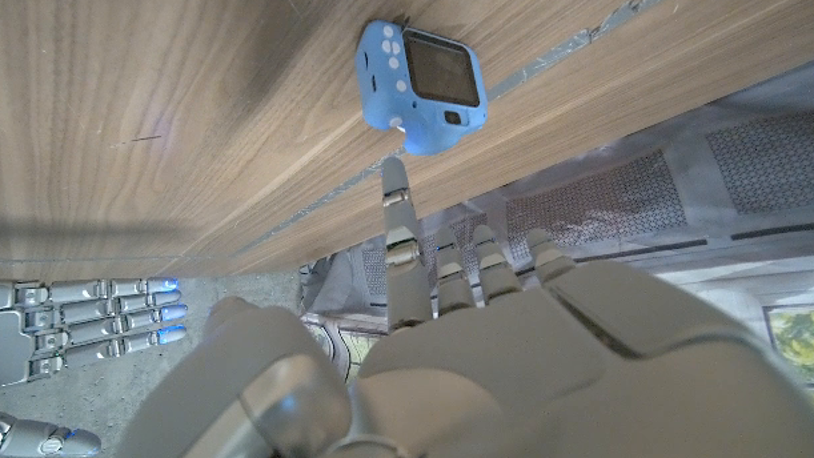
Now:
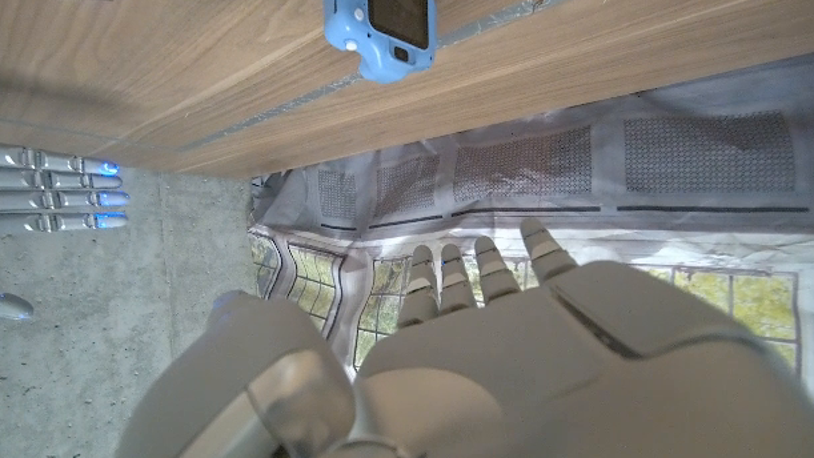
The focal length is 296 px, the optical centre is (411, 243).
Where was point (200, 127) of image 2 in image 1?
[249, 231]
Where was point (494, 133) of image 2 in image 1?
[544, 179]
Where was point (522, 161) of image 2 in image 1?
[586, 203]
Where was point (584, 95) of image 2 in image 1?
[646, 118]
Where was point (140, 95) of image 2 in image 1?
[194, 214]
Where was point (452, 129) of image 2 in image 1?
[495, 184]
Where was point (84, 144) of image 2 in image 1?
[152, 266]
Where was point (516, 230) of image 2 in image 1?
hidden
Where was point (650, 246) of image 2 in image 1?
[801, 280]
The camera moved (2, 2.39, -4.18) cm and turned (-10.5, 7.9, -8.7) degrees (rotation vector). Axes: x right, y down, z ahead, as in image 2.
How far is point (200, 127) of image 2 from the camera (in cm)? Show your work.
Same point in image 1: (249, 231)
Lens distortion: small, but non-square pixels can throw off triangulation
Depth by eye ≈ 46.9 cm
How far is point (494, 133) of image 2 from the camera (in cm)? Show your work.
Same point in image 1: (544, 179)
Lens distortion: small, but non-square pixels can throw off triangulation
Depth by eye ≈ 52.4 cm
